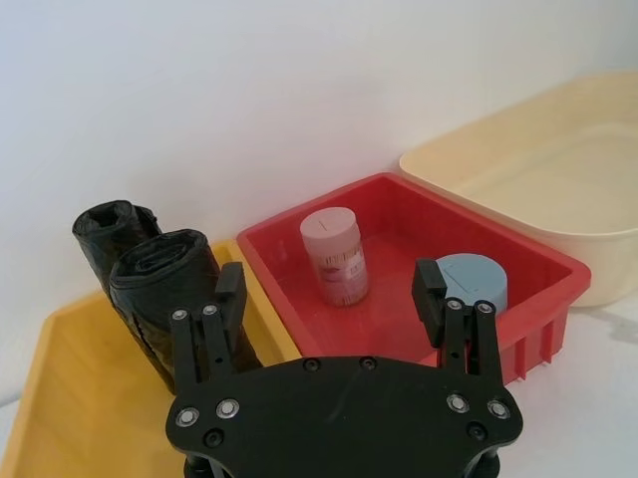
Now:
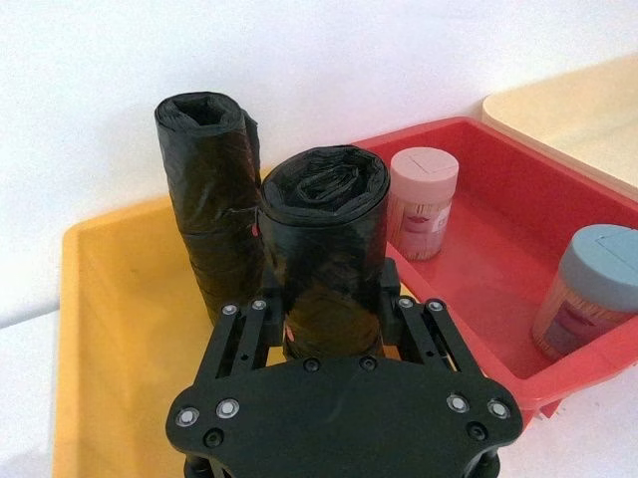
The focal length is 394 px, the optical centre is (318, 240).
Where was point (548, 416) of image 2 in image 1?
hidden
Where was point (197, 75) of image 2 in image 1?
[130, 184]
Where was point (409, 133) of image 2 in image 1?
[333, 195]
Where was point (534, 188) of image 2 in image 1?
[440, 227]
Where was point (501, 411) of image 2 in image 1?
on the gripper
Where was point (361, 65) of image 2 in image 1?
[271, 150]
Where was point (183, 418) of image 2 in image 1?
on the gripper
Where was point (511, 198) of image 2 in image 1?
[430, 238]
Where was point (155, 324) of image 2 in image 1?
[121, 386]
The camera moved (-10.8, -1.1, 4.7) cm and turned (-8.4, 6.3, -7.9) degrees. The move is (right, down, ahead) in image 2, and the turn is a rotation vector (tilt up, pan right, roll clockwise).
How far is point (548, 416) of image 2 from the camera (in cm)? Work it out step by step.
Same point in image 1: hidden, so can't triangulate
Estimated depth ≈ 23.3 cm
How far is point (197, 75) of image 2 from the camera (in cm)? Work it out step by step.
Same point in image 1: (130, 184)
Lens distortion: small
Corrected for the turn = (130, 184) rotated by (8.4, -6.3, 7.9) degrees = (80, 86)
Disparity in x = 80 - 197 = -117 px
Pixels from centre = 80 - 318 = -238 px
Depth = (focal length × move right - pixels from centre × move ahead) / disparity = (394 × (-10.8) - (-238) × 4.7) / (-117) = (-4255.2 - (-1118.6)) / (-117) = -3136.6 / (-117) = 26.8 cm
